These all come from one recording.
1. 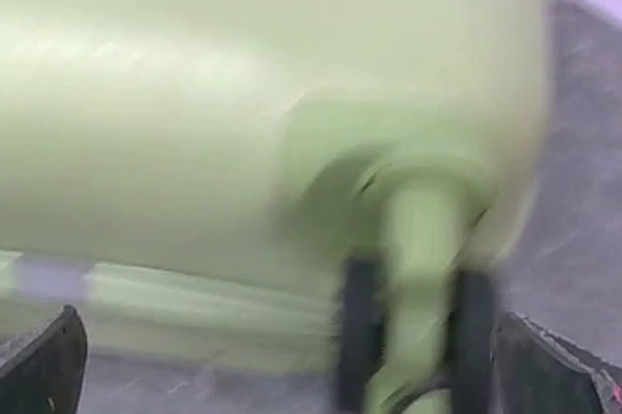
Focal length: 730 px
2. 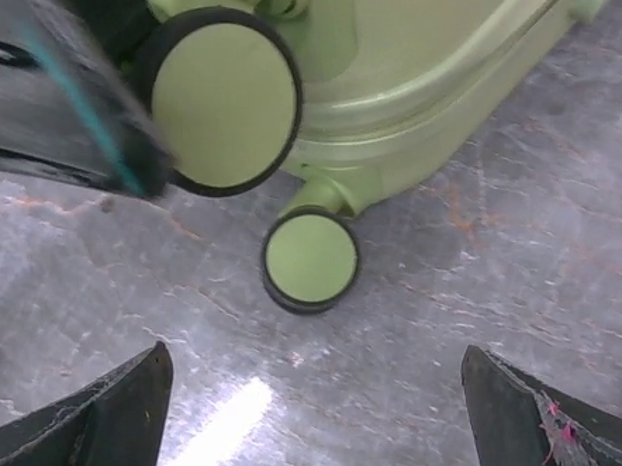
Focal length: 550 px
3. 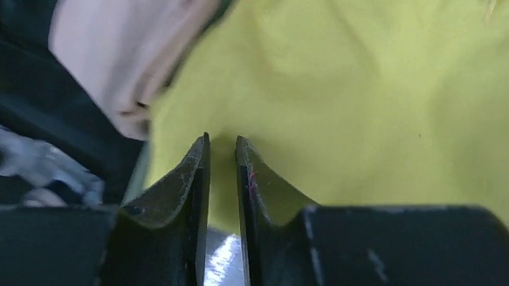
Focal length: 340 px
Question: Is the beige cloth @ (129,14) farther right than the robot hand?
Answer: nope

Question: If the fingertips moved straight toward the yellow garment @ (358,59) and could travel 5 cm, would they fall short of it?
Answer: yep

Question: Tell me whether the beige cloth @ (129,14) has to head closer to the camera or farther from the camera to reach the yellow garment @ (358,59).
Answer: closer

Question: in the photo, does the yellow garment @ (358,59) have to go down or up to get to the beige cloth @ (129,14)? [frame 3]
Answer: up

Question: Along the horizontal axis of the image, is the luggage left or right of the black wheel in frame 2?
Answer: right

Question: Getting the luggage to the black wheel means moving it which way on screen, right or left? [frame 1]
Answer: right

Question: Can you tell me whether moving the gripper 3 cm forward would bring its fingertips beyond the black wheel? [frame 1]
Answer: nope

